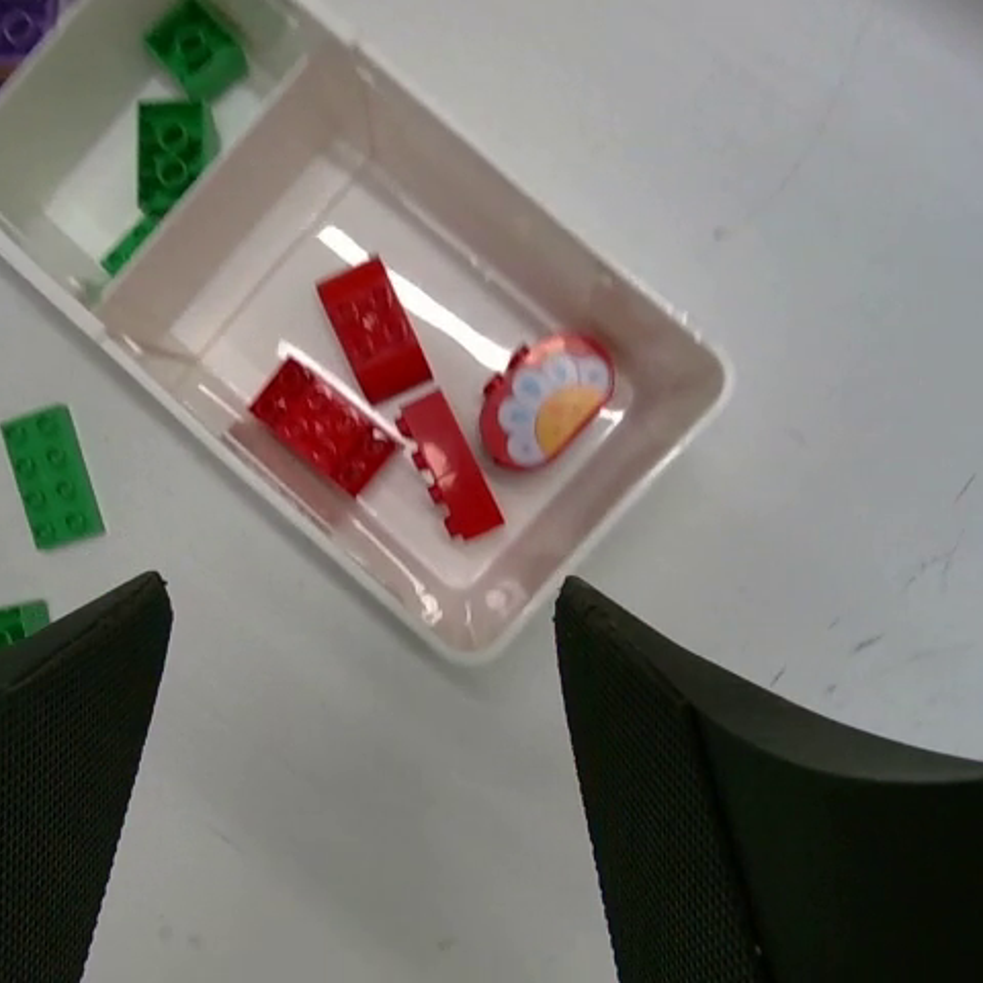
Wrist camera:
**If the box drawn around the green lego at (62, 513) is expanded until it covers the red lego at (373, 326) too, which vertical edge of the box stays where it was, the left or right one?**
left

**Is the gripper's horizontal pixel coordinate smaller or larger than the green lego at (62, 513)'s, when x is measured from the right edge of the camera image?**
smaller

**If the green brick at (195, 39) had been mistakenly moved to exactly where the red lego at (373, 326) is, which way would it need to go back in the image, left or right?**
left

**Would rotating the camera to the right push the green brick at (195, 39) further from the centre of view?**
yes

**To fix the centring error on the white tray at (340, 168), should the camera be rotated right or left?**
left

